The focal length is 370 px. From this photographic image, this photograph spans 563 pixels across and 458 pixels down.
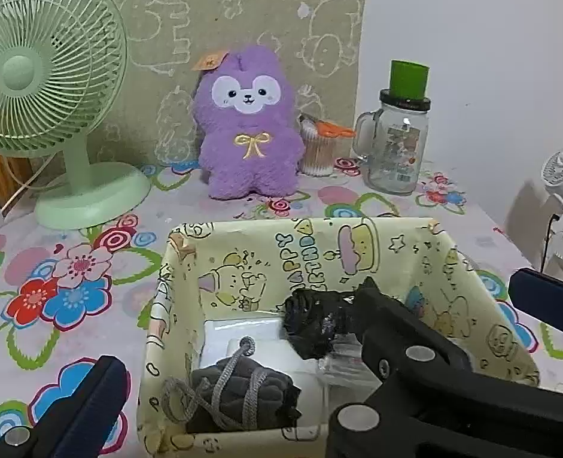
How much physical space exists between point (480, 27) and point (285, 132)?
1.434ft

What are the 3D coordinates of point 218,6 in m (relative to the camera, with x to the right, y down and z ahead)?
(-0.087, -0.329, 0.466)

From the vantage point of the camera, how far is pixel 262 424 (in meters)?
0.165

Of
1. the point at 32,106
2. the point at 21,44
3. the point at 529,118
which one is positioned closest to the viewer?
the point at 21,44

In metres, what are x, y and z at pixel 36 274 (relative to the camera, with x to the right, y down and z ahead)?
(-0.267, 0.045, 0.337)

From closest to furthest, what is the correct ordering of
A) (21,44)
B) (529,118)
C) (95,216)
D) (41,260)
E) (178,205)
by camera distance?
(21,44), (41,260), (95,216), (178,205), (529,118)

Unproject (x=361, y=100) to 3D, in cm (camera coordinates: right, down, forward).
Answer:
(13.4, -21.5, 58.1)

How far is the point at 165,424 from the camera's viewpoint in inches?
4.94

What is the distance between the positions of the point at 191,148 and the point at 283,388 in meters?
0.478

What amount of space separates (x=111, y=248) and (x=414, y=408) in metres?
0.383

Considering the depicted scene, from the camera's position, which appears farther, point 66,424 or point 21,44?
point 21,44

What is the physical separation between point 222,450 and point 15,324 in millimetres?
279

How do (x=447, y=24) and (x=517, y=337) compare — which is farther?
(x=447, y=24)

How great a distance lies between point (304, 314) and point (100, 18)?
1.070ft

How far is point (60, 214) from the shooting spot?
413 mm

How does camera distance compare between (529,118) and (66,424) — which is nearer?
(66,424)

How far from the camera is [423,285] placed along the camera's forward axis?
0.266m

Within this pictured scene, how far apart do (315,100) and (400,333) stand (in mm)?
533

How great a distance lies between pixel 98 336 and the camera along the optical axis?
10.86 inches

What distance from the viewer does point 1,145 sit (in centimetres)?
31.1

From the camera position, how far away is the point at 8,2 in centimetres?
22.7

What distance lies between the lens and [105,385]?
90 mm

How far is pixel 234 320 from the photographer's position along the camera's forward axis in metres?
0.280
